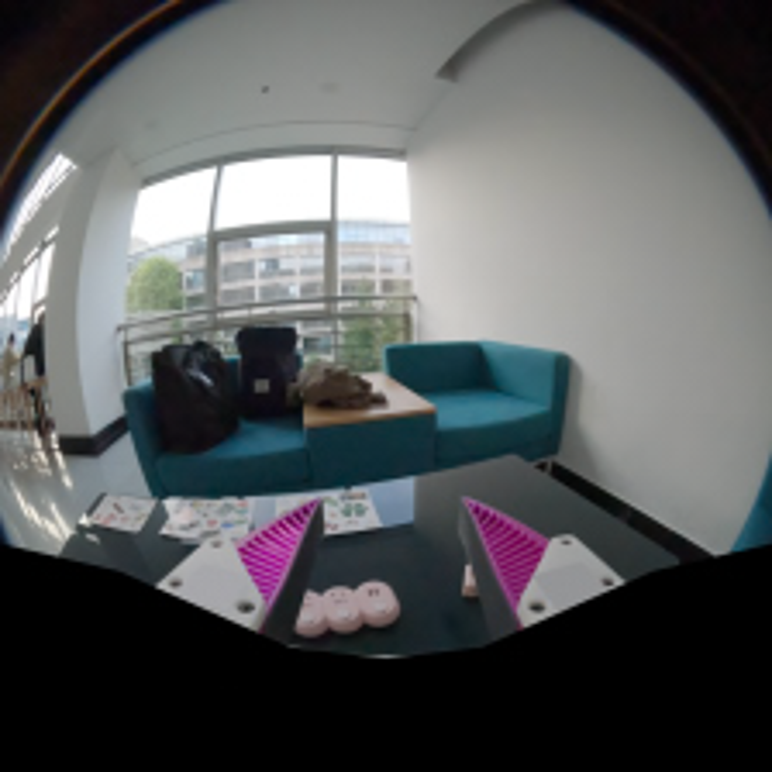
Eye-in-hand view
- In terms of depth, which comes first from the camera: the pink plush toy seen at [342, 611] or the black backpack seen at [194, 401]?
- the pink plush toy
